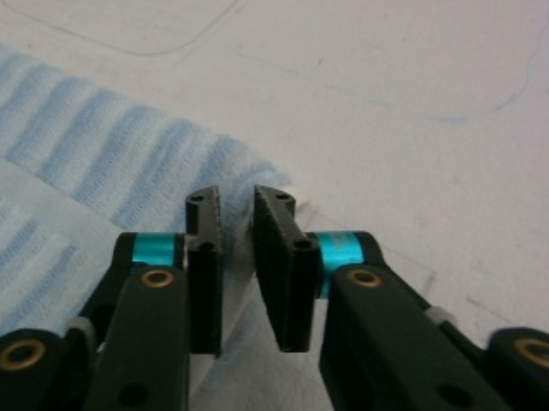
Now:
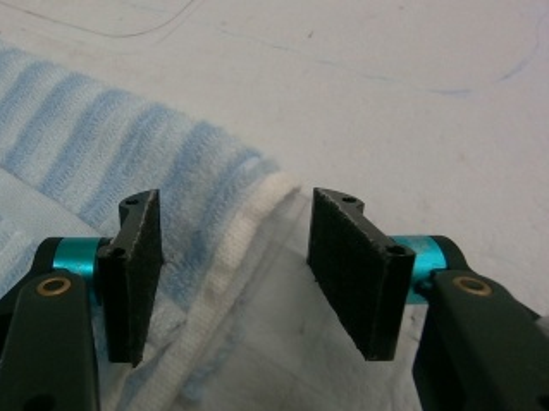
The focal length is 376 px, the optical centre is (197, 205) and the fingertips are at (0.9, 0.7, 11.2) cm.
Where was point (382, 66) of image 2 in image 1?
[385, 93]
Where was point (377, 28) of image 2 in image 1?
[382, 58]
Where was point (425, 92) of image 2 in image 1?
[424, 118]
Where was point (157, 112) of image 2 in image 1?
[183, 127]
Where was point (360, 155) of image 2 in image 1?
[363, 174]
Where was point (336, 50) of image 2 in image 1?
[343, 77]
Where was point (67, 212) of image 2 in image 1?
[101, 217]
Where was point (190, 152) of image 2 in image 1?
[215, 161]
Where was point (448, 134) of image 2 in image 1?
[444, 158]
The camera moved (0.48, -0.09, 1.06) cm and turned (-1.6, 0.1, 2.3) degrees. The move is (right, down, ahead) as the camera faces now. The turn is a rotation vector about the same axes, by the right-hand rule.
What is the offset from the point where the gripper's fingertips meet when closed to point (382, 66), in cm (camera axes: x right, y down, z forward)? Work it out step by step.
In image 1: (385, 93)
Lens distortion: small
With the camera's turn undone = (385, 93) rotated by (1.6, -0.1, -2.3) degrees = (381, 74)
Disparity in y = 74 − 66 = 8 px, too small to triangulate
Estimated depth ≈ 14.1 cm
Right of the camera = (x − centre x) × depth ÷ focal length = (382 − 197) × 14.1 ÷ 376 = 6.9 cm
Down from the camera = (y − centre y) × depth ÷ focal length = (66 − 205) × 14.1 ÷ 376 = -5.2 cm
From the fingertips = (right, down, depth) − fingertips = (6.9, -5.2, 14.1) − (0.9, 0.7, 11.2) = (6.0, -5.9, 2.9) cm
Is that point where the fingertips would close? no
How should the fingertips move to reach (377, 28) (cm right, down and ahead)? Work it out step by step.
In image 1: (382, 58)
Lens distortion: small
With the camera's turn undone = (382, 58) rotated by (1.6, -0.1, -2.3) degrees = (377, 38)
Disparity in y = 38 − 28 = 10 px
Pixels from centre = 38 − 205 = -167 px
Depth = (focal length × move down − pixels from centre × move ahead) ÷ disparity = (376 × (-0.09) − (-167) × 1.06) ÷ 10 = (-33.84 − (-177.02)) ÷ 10 = 143.18 ÷ 10 = 14.3 cm
Right of the camera = (x − centre x) × depth ÷ focal length = (377 − 197) × 14.3 ÷ 376 = 6.8 cm
Down from the camera = (y − centre y) × depth ÷ focal length = (28 − 205) × 14.3 ÷ 376 = -6.7 cm
From the fingertips = (right, down, depth) − fingertips = (6.8, -6.7, 14.3) − (0.9, 0.7, 11.2) = (5.9, -7.4, 3.1) cm
Is that point where the fingertips would close? no
